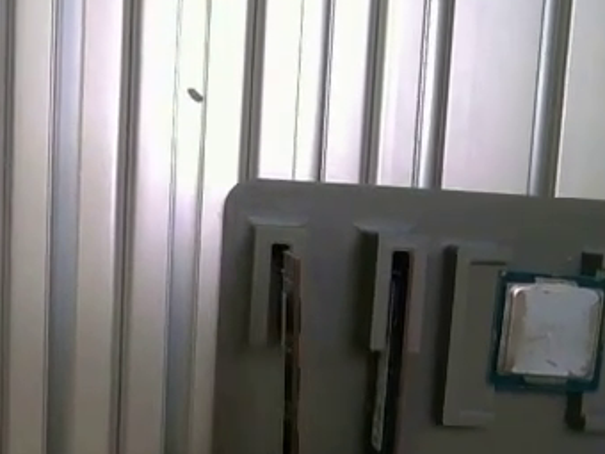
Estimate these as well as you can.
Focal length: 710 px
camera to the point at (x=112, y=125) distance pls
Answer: 22.7 centimeters
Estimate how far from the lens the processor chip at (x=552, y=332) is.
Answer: 22.6 centimeters
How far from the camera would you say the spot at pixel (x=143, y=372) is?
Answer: 22.9 centimeters
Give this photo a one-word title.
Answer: Components
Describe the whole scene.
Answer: A grey holder with raised slots sits on a pale, ridged surface. Thin boards stand in two of the slots, and a processor chip with a silvery top is at the right. A small dark speck lies on the ridged surface.
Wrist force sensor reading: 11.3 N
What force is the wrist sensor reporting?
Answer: The wrist sensor is reporting 11.3 N.
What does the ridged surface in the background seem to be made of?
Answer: It seems to be made of metal, probably aluminium.
